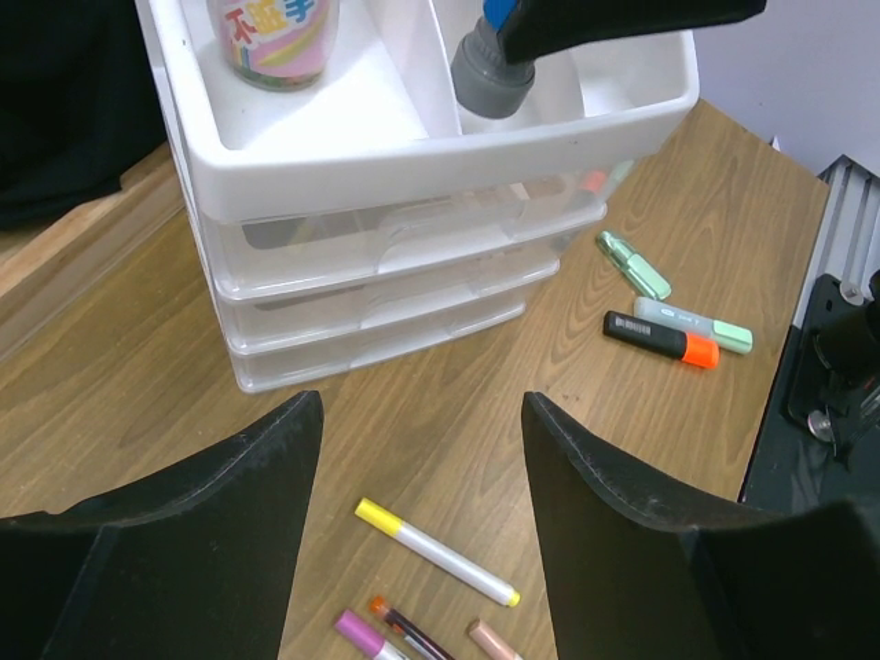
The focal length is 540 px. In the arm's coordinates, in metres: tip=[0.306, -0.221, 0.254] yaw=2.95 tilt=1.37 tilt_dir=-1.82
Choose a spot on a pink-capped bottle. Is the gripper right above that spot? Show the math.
Pink-capped bottle: pixel (277, 41)
Going straight down, the gripper lands at: (347, 531)
Gap right in the image ≈ -0.058 m
Gap up in the image ≈ 0.137 m
Image right, in the arm's axes = (cos(yaw), sin(yaw)) = (cos(2.95), sin(2.95)) = (-0.982, 0.190)
Image up, in the arm's axes = (-sin(yaw), cos(yaw)) = (-0.190, -0.982)
Move = gap right × image right + gap up × image up = -0.058 × (-0.982, 0.190) + 0.137 × (-0.190, -0.982) = (0.031, -0.146) m
Goal = tip + move = (0.306, -0.221) + (0.031, -0.146) = (0.337, -0.367) m
Length of the move = √(0.031² + (-0.146)²) = 0.149 m
Lined up (within 0.02 m)? 0.149 ≥ 0.02, so no
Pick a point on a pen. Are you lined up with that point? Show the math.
Pen: pixel (475, 576)
Going straight down, the gripper lands at: (347, 531)
Gap right in the image ≈ 0.084 m
Gap up in the image ≈ -0.027 m
Image right, in the arm's axes = (cos(yaw), sin(yaw)) = (cos(2.95), sin(2.95)) = (-0.982, 0.190)
Image up, in the arm's axes = (-sin(yaw), cos(yaw)) = (-0.190, -0.982)
Move = gap right × image right + gap up × image up = 0.084 × (-0.982, 0.190) + (-0.027) × (-0.190, -0.982) = (-0.077, 0.042) m
Goal = tip + move = (0.306, -0.221) + (-0.077, 0.042) = (0.229, -0.179) m
Length of the move = √((-0.077)² + 0.042²) = 0.088 m
Lined up (within 0.02 m)? 0.088 ≥ 0.02, so no
